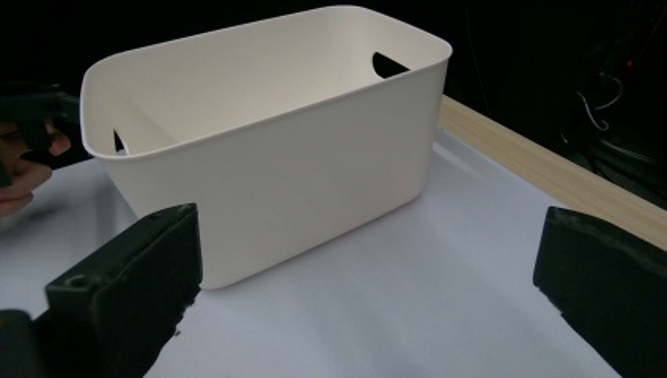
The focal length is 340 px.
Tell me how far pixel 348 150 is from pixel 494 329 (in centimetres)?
16.6

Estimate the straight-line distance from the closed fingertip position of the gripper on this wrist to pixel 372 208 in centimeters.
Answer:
19.2

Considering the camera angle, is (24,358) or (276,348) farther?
(276,348)

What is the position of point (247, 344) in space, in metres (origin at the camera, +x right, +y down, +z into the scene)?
(-0.062, 0.113, 0.249)

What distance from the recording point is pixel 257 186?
222mm

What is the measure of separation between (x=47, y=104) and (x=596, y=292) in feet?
1.27

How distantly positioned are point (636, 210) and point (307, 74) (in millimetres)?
362

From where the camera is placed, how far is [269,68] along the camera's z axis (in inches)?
14.37

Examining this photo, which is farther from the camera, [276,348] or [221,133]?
[276,348]

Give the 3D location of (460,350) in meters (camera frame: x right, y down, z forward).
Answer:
(0.088, 0.112, 0.235)

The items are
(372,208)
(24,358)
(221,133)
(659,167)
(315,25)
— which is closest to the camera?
(24,358)

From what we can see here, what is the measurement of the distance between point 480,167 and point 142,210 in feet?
1.06

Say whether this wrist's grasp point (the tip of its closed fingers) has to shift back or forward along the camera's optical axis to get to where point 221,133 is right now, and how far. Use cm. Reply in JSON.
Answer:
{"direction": "forward", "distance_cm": 7.4}

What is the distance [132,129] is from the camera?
30.5cm

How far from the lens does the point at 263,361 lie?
23.9cm

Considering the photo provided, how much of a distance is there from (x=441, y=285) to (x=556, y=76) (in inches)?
45.66

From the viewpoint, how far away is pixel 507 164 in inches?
15.45

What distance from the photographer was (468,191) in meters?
0.35

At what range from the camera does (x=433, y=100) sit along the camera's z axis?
0.841 ft

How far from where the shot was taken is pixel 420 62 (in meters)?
0.30

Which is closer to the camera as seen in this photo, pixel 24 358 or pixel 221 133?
pixel 24 358

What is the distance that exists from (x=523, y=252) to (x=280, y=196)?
0.690ft

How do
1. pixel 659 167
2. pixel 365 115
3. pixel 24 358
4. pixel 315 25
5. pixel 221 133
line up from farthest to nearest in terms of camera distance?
pixel 659 167 → pixel 315 25 → pixel 365 115 → pixel 221 133 → pixel 24 358

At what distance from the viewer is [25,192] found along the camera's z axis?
31.8 cm

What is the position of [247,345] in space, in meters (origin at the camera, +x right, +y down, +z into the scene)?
(-0.062, 0.114, 0.248)

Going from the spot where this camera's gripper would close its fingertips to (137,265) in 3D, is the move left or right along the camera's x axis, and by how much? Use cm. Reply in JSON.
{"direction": "left", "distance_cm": 4.5}

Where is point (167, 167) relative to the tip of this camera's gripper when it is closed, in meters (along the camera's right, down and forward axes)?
(-0.098, -0.018, 0.072)
